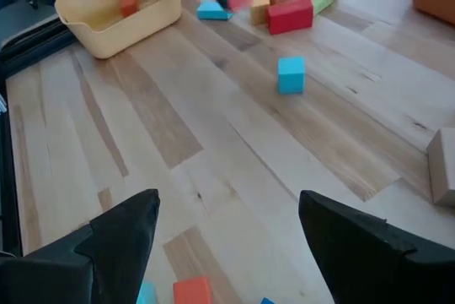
### If a scanner moves across this frame right to left, which of the red block at (290, 15) or the orange block at (191, 290) gets scanned earlier? Answer in JSON.
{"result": "the red block"}

### If the orange block at (191, 290) slides left in the image, does the sideways gap between it and the blue block at (292, 73) get smaller? Answer in JSON.
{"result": "no"}

